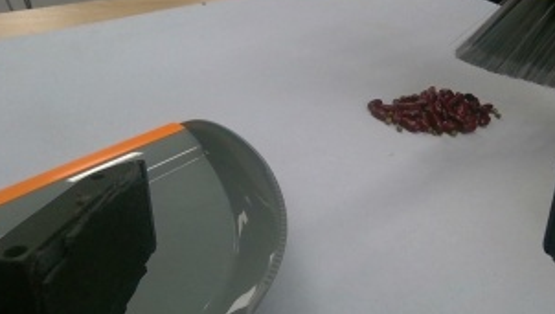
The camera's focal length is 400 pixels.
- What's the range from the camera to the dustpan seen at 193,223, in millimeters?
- Roughly 210 millimeters.
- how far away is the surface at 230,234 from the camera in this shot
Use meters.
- Roughly 0.207 meters.
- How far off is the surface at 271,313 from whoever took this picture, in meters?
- Roughly 0.177 meters.
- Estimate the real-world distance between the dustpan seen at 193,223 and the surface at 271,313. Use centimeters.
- Roughly 6.3 centimeters.
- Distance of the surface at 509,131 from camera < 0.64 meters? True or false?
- True.
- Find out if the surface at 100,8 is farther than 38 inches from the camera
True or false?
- False.
